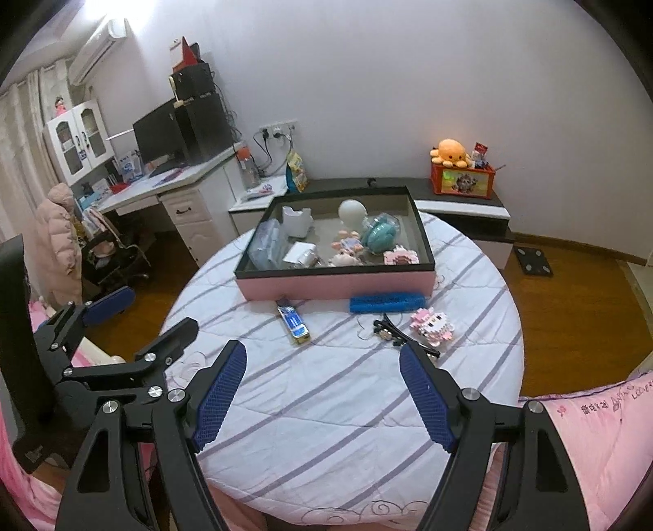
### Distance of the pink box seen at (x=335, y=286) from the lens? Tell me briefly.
The camera is 336 millimeters from the pink box seen at (x=335, y=286).

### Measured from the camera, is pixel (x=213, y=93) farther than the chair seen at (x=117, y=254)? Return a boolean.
false

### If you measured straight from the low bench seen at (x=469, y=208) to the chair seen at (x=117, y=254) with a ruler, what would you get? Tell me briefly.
Best guess: 2180 millimeters.

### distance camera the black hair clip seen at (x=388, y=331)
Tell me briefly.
Estimated at 291 millimeters.

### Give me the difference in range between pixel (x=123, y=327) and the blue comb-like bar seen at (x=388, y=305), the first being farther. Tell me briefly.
1038 millimeters, approximately.

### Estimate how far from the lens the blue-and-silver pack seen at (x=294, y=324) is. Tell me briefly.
Depth: 320 millimeters.

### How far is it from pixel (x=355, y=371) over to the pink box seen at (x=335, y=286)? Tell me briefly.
Estimated: 117 millimeters.

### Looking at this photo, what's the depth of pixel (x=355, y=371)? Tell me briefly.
The camera is 270 millimeters from pixel (x=355, y=371).

